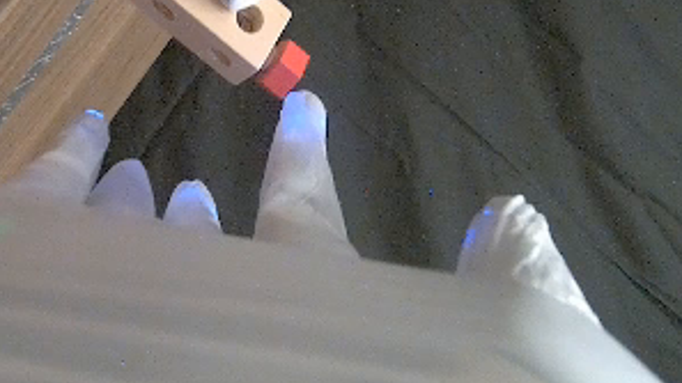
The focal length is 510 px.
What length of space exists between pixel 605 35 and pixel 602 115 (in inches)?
4.07

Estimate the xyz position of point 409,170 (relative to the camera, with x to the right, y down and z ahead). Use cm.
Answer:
(8.1, -2.7, 68.6)

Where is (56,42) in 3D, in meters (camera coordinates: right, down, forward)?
(-0.202, -0.097, 0.323)

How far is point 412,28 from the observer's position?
0.69 m

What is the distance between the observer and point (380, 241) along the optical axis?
673 mm

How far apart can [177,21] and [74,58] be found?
0.23 metres

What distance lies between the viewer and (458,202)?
0.70 m

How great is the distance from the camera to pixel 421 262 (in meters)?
0.69

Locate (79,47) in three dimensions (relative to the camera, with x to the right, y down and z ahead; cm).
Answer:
(-20.5, -10.4, 36.0)

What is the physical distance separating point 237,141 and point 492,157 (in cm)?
33.7

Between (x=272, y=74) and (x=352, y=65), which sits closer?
(x=272, y=74)

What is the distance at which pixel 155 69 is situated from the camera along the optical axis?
0.58m

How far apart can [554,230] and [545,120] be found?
13.5 centimetres

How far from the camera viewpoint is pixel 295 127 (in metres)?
0.15

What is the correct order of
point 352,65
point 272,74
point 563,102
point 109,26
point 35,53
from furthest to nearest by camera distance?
point 563,102 → point 352,65 → point 109,26 → point 35,53 → point 272,74

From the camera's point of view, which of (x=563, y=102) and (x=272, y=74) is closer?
(x=272, y=74)

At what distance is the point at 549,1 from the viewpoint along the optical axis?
2.443 feet

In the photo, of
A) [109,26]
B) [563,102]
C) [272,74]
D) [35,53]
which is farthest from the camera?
[563,102]

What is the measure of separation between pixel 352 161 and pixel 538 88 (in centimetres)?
27.4

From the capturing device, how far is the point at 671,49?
31.18 inches

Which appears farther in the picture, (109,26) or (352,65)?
(352,65)

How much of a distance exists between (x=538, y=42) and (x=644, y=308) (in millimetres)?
352

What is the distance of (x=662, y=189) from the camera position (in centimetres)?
78.5
